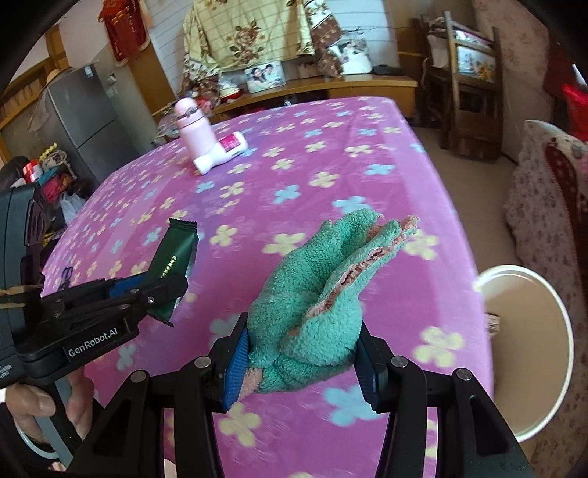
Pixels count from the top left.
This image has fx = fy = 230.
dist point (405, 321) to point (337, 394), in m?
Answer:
0.081 m
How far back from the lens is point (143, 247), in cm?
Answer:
32.5 cm
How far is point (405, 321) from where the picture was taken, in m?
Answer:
0.168 m
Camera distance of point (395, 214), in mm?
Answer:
238 mm
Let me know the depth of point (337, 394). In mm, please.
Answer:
147 mm
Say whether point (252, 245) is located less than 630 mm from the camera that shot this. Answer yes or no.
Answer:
yes
